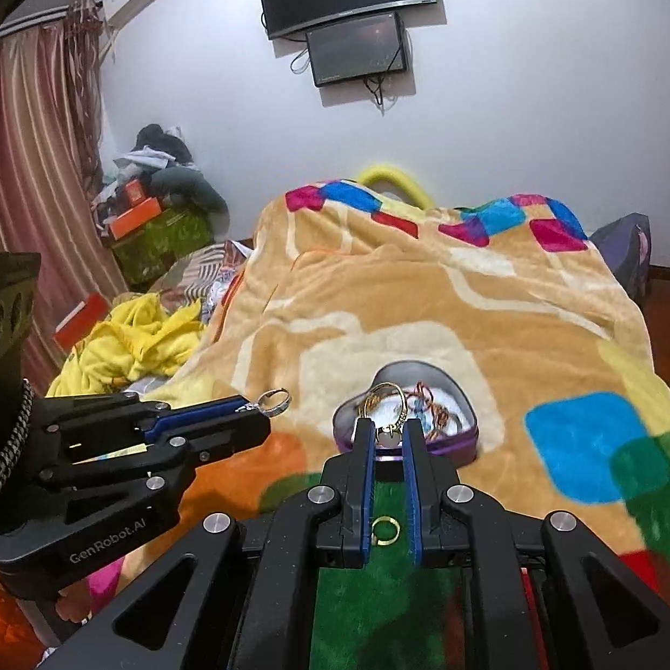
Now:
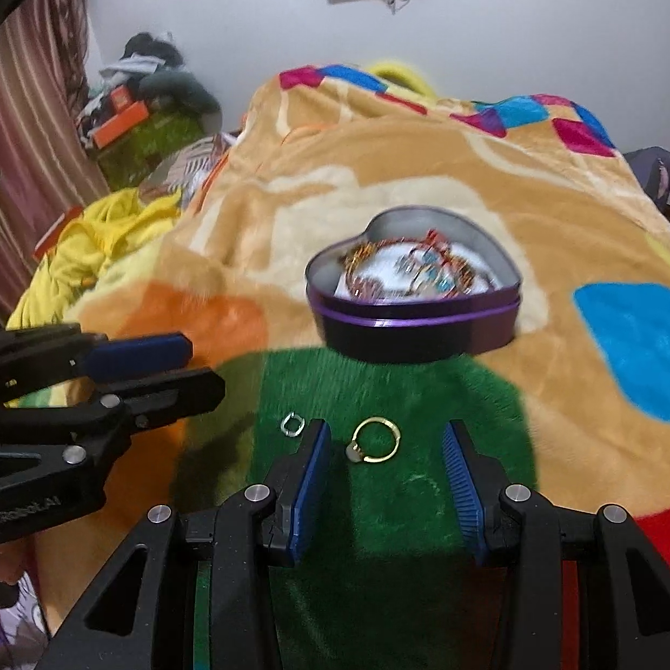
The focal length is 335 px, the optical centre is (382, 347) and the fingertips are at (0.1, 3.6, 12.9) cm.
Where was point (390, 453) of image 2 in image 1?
[394, 538]
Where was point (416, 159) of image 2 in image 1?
[407, 304]
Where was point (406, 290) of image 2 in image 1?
[402, 429]
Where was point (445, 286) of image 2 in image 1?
[428, 427]
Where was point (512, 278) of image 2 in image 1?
[473, 420]
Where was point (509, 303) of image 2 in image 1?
[471, 437]
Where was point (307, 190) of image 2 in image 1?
[322, 333]
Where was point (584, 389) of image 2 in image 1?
[526, 488]
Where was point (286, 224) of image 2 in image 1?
[309, 368]
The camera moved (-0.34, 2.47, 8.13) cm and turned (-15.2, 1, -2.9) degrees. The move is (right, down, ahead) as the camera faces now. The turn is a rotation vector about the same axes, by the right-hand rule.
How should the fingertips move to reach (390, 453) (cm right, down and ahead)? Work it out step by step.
In image 1: (394, 538)
Lens distortion: too large to triangulate
Depth ≈ 12.5 cm
Right of the camera = (x - centre x) * depth / focal length = (390 - 382) * 12.5 / 335 = 0.3 cm
Down from the camera = (y - centre y) * depth / focal length = (453 - 347) * 12.5 / 335 = 4.0 cm
From the fingertips = (right, down, depth) - fingertips = (0.3, 4.0, 12.5) - (0.1, 3.6, 12.9) = (0.2, 0.4, -0.4) cm
Between the fingers? yes
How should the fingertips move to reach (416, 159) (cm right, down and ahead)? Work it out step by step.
In image 1: (407, 304)
Lens distortion: too large to triangulate
Depth ≈ 25.8 cm
Right of the camera ≈ 3.0 cm
Down from the camera ≈ -16.4 cm
From the fingertips = (right, down, depth) - fingertips = (3.0, -16.4, 25.8) - (0.1, 3.6, 12.9) = (2.9, -20.0, 12.9) cm
Between the fingers? no
